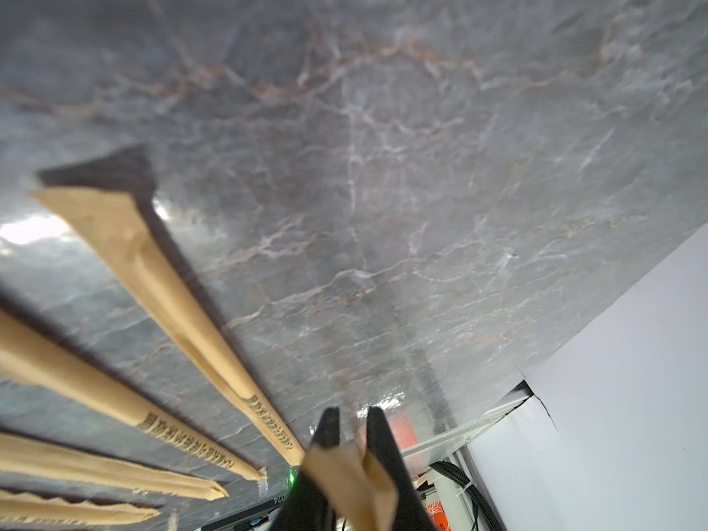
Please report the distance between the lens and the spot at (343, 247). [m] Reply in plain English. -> The camera sees the spot at (343, 247) at a depth of 0.077 m.
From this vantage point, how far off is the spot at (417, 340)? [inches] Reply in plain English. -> The camera sees the spot at (417, 340) at a depth of 5.4 in.
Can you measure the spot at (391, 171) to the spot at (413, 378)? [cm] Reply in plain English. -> The spot at (391, 171) and the spot at (413, 378) sit about 14.0 cm from each other.
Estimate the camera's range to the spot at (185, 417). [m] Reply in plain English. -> The spot at (185, 417) appears at a camera distance of 0.119 m.
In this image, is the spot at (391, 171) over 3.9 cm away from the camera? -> Yes.
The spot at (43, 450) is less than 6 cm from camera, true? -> No.
